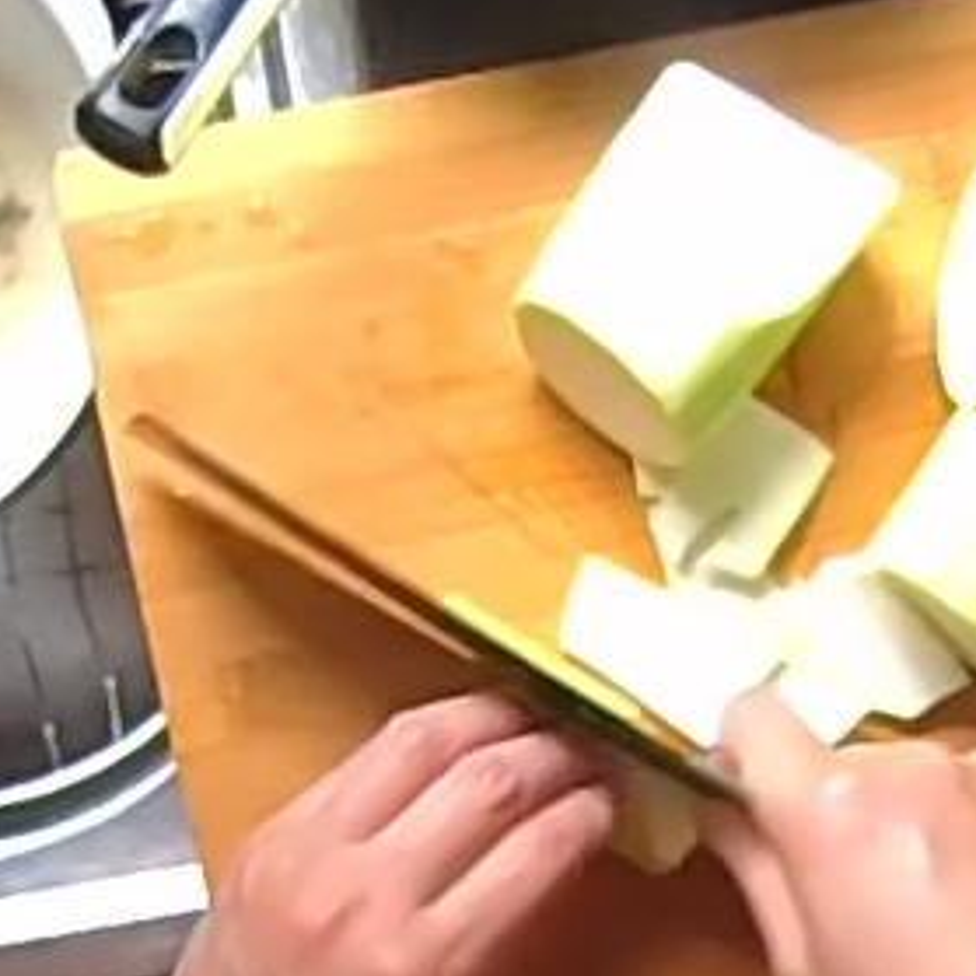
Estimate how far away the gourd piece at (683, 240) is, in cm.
50.6
